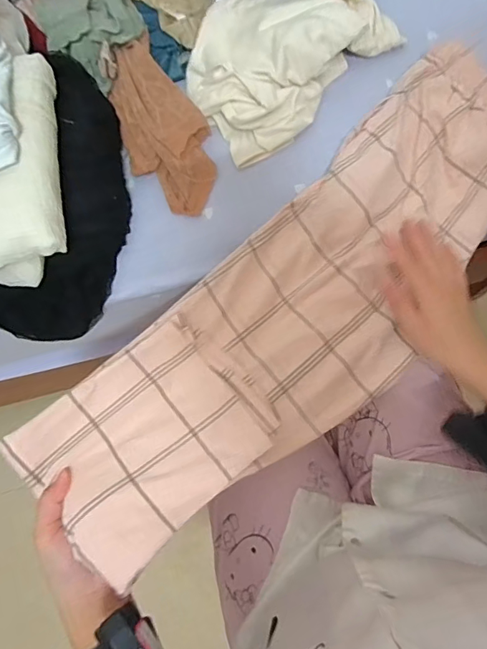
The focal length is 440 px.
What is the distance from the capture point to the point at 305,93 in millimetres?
524

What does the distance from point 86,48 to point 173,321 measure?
328 mm

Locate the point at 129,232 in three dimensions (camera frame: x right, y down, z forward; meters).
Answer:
(-0.129, -0.108, 0.533)

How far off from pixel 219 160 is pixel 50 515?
413 millimetres

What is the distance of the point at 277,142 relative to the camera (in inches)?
20.85

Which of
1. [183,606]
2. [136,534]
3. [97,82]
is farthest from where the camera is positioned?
[183,606]

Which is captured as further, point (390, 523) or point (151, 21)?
point (151, 21)

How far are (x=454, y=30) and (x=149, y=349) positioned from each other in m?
0.56

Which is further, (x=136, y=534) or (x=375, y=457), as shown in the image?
(x=375, y=457)

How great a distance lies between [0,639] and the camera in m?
1.11

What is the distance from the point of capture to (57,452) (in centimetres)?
42.8

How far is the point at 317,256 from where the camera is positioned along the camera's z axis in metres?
0.50

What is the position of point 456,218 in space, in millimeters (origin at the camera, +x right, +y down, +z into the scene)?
(248, -122, 489)

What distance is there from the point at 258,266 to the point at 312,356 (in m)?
0.12

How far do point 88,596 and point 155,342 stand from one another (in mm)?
229

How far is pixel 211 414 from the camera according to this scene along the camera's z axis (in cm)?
44.1

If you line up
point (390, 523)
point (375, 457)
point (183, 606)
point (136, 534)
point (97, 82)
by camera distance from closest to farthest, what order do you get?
point (136, 534) < point (390, 523) < point (375, 457) < point (97, 82) < point (183, 606)

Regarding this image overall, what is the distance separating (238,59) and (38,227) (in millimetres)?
312

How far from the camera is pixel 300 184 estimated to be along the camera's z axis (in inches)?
20.69

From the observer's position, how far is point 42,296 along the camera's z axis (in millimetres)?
499

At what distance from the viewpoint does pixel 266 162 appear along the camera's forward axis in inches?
21.16

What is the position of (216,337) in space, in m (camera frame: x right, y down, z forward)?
(-0.026, 0.014, 0.485)

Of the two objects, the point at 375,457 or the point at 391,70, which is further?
the point at 391,70
